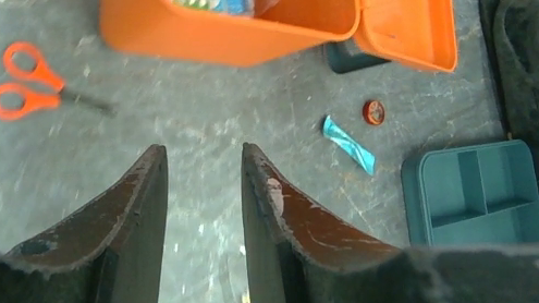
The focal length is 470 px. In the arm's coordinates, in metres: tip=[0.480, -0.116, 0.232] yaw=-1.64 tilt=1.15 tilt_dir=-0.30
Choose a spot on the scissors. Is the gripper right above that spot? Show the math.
Scissors: pixel (36, 99)
Going straight down, the gripper lands at: (64, 179)
Offset right in the picture ≈ -0.023 m
Offset up in the picture ≈ 0.056 m
Picture right, in the arm's axes = (cos(yaw), sin(yaw)) = (cos(-1.64), sin(-1.64)) = (-0.069, -0.998)
Picture up, in the arm's axes = (-sin(yaw), cos(yaw)) = (0.998, -0.069)
Move = offset right × picture right + offset up × picture up = -0.023 × (-0.069, -0.998) + 0.056 × (0.998, -0.069) = (0.057, 0.019) m
New position = tip + move = (0.480, -0.116) + (0.057, 0.019) = (0.537, -0.097) m
Length of the move = √(0.057² + 0.019²) = 0.060 m
Lined up (within 0.02 m)? 0.060 ≥ 0.02, so no
